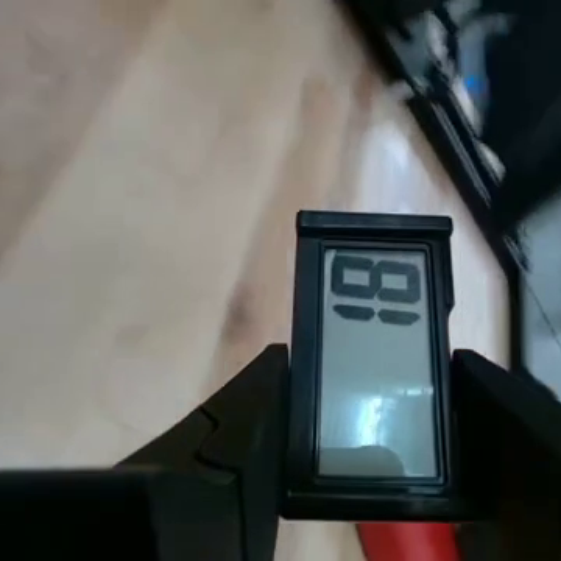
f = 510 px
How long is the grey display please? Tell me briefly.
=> 4.4 cm or so.
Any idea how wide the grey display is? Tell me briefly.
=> It measures about 2.1 cm.
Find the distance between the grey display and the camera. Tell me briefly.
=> That's 9.5 cm.
